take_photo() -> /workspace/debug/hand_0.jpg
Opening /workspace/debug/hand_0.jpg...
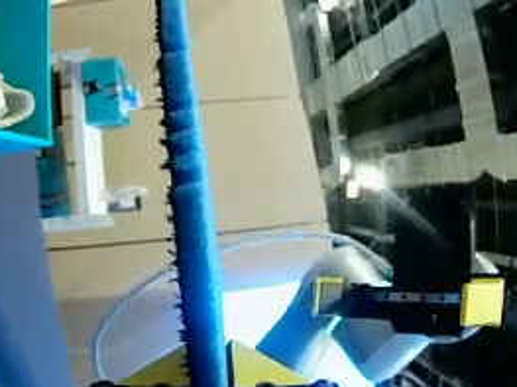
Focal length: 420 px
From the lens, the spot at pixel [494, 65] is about 3.83m away.
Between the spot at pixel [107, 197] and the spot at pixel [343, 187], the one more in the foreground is the spot at pixel [107, 197].
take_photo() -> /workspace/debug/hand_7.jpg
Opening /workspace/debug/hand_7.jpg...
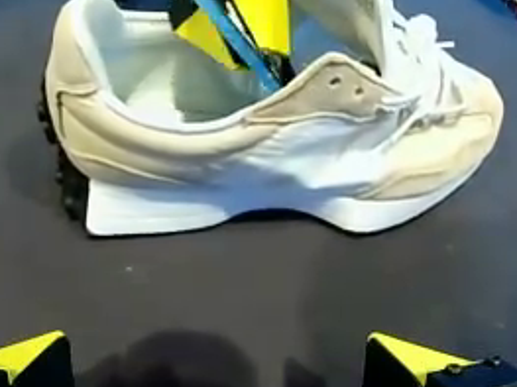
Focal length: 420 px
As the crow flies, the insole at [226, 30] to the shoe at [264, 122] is 0.04m.
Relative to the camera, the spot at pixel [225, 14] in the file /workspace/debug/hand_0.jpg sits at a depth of 2.52m.
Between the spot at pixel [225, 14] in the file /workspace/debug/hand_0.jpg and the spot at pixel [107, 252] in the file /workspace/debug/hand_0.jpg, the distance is 1.65m.
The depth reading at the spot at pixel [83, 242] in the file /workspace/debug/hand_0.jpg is 2.10m.
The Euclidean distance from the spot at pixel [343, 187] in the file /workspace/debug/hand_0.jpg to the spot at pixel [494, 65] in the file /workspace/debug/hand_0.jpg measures 3.40m.
